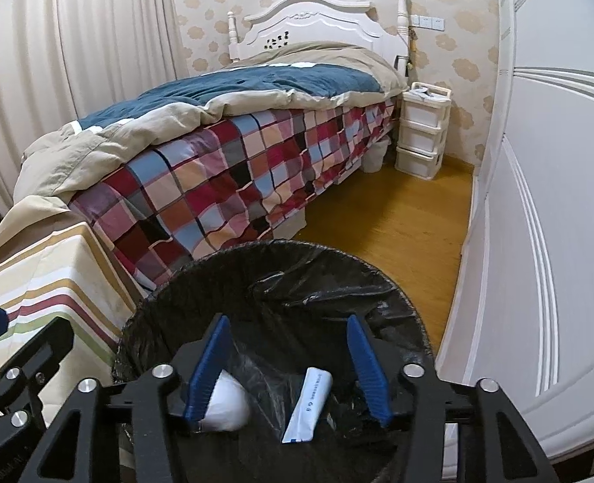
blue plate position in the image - blue plate not found
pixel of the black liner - [184, 276]
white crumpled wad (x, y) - [229, 400]
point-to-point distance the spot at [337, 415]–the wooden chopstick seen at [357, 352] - not found
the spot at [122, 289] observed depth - 0.28m
